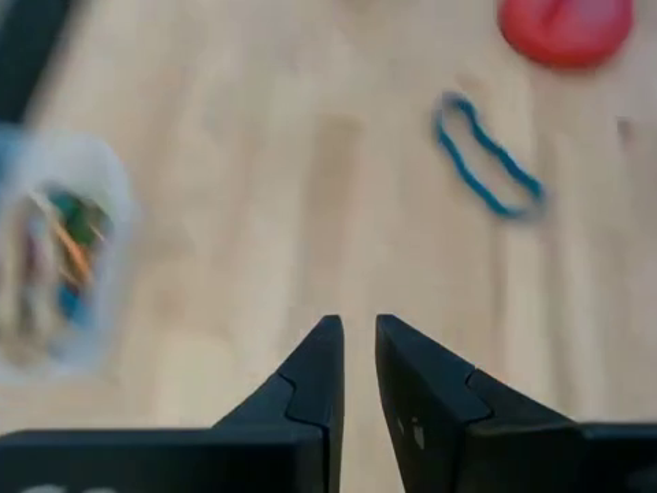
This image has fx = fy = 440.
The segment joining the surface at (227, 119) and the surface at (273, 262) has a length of 17.2 centimetres.
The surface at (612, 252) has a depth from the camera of 43.5 centimetres.
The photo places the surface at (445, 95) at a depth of 49.9 centimetres.
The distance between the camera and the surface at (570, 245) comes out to 43.7 centimetres.
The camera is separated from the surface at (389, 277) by 41.8 centimetres.
